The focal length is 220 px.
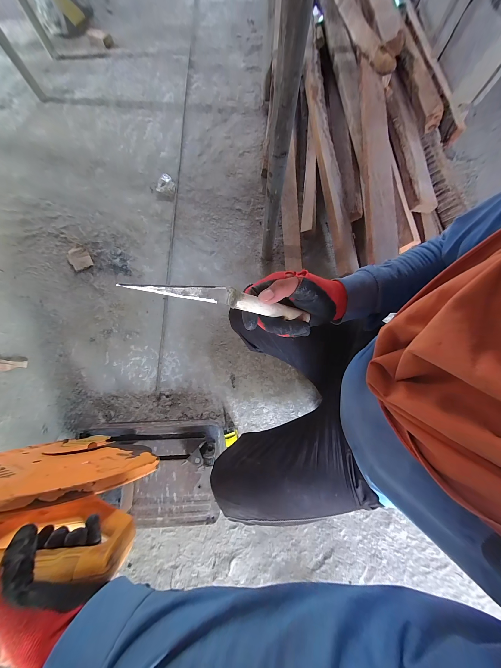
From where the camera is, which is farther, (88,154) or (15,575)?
(88,154)

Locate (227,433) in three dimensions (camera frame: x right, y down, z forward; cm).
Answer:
(-7.3, 31.7, 68.4)

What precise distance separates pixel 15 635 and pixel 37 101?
2.014 metres

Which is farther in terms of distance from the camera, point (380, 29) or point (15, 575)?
point (380, 29)

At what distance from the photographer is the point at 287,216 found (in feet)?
2.808

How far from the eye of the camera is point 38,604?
0.203 meters

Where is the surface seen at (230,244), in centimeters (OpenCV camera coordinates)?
(-8.4, -38.1, 91.9)

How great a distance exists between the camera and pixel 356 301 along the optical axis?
0.310 meters

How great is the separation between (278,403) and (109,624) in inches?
24.27

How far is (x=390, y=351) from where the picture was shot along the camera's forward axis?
244mm

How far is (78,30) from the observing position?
4.279ft

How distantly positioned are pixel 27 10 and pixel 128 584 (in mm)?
2377

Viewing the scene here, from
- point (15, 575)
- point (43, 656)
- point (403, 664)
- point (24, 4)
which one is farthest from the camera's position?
point (24, 4)

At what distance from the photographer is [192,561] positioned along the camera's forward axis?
64.6cm

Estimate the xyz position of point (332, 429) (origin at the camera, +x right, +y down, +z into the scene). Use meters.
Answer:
(0.177, 0.205, 0.462)

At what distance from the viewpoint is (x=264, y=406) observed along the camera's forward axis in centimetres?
76.7

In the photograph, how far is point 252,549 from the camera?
653mm

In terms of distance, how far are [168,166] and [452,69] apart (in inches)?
47.26

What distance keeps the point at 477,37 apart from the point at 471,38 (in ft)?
0.080

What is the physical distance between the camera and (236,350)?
816 millimetres

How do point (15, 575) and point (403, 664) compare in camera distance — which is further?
point (15, 575)

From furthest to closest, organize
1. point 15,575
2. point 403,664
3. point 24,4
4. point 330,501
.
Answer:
1. point 24,4
2. point 330,501
3. point 15,575
4. point 403,664

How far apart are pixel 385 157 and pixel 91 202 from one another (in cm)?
123.4
